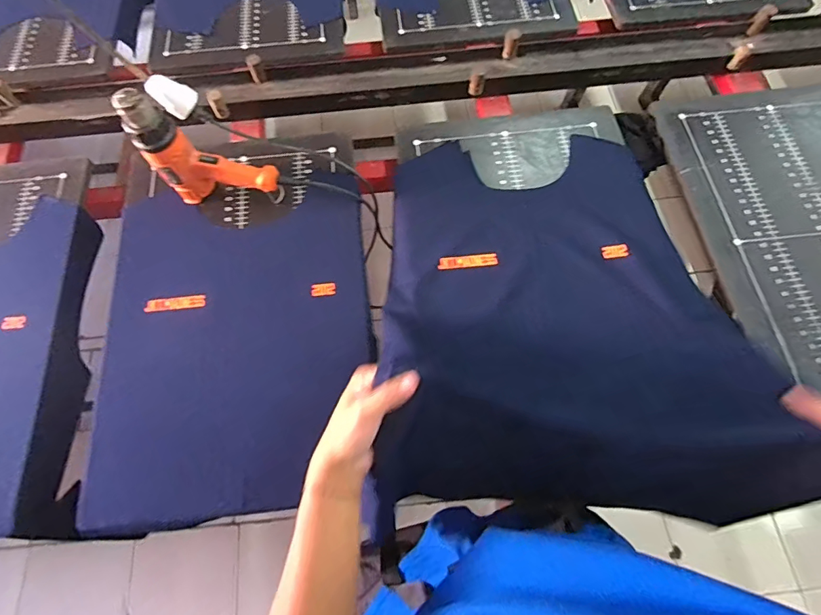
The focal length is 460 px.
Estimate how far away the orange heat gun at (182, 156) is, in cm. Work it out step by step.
Edge pixels: (110, 100), (282, 198)
Actual size ≈ 30.5 cm
Size in the image = √((282 − 110)² + (198 − 100)²) = 198 px
Distance from the camera = focal length × actual size / size in the image = 460 × 30.5 / 198 = 70.9 cm
